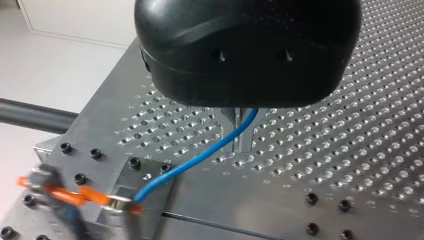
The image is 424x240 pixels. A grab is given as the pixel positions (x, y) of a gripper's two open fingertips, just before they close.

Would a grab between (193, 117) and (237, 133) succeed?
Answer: No

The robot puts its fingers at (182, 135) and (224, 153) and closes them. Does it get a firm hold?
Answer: No

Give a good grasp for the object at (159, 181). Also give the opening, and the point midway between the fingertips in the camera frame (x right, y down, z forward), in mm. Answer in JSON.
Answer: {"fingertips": [[187, 133], [242, 158]], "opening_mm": 39, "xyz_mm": [0, 12, 190]}

